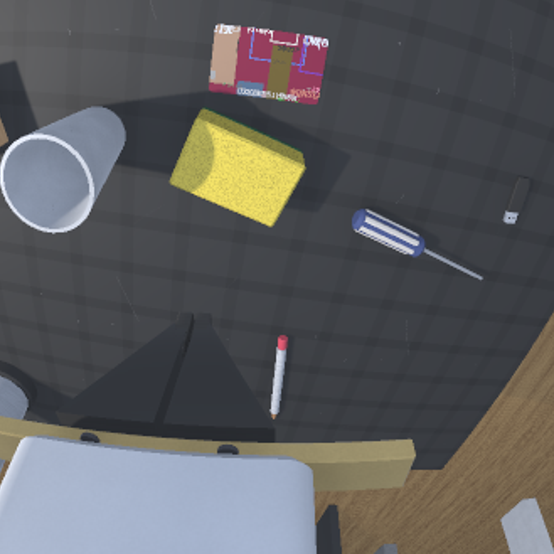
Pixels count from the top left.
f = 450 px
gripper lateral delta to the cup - Left by 144 mm
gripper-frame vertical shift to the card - Up by 57 mm
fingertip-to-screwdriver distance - 270 mm
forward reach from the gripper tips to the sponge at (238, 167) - 197 mm
